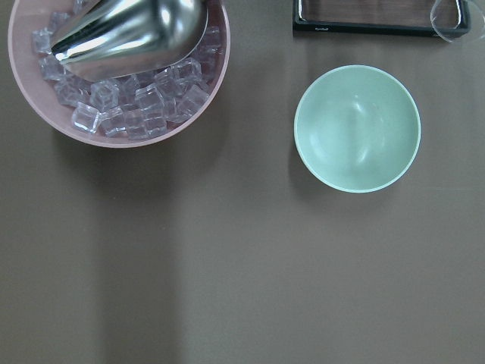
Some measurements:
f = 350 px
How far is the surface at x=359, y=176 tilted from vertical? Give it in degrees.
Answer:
30
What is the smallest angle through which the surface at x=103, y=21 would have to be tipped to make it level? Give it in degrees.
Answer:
15
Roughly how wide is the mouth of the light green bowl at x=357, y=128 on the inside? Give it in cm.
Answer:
12.8
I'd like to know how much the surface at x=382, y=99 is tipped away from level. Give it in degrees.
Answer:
59
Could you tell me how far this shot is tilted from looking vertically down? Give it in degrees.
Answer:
4
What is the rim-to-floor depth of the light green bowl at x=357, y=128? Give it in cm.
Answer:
4.6
